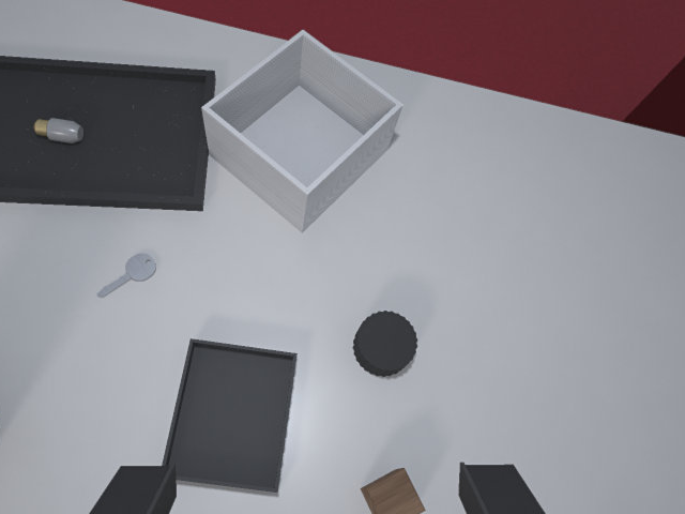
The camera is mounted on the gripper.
Operator: What is the distance between the camera and the key at 133,272 in cm?
Robot: about 45.7 centimeters
Operator: What's the difference between how far the bin at 300,129 is and how far the block at 393,495 is from the camera in cm?
Robot: about 15.0 centimeters
Operator: depth from camera for the cap at 384,343
Use cm.
Robot: about 43.8 centimeters
Operator: For the log: distance between the surface at 100,484 and the plug at 59,130 in cm?
Robot: about 30.6 centimeters
